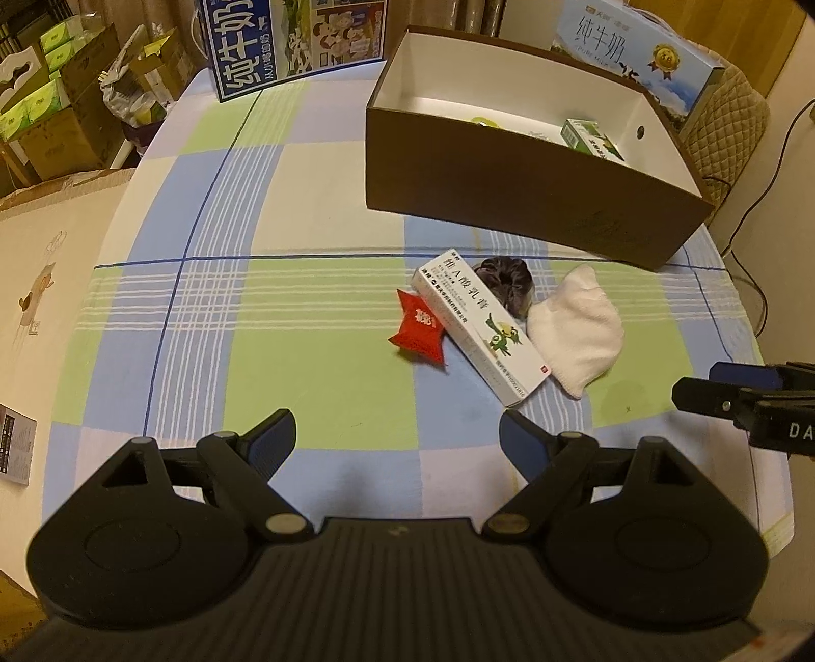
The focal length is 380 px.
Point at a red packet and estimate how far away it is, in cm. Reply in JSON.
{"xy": [420, 332], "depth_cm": 28.2}
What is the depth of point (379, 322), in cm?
31.1
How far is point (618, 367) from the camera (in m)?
0.303
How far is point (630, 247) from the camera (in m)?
0.339
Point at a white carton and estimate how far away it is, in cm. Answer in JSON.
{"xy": [490, 338], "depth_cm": 27.2}
